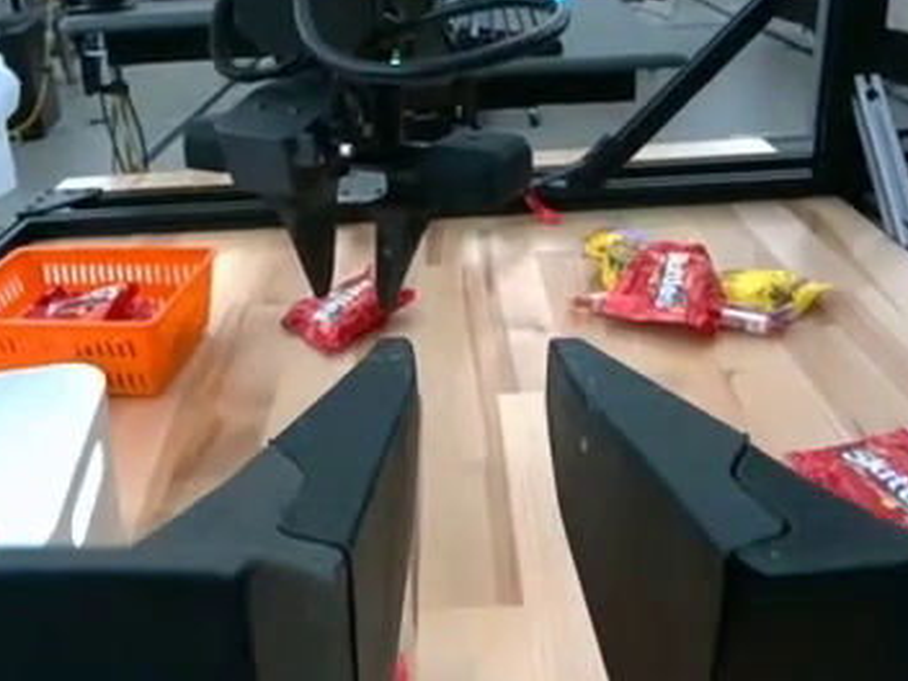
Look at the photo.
Please report the left/right offset of the red packet at <883, 473> from the gripper. (Unit: cm) Answer: right: 21.3 centimetres
How deep is the red packet at <883, 473> relative to the fingertips, in the gripper's pointing direction? (Unit: cm) Answer: about 23.1 centimetres
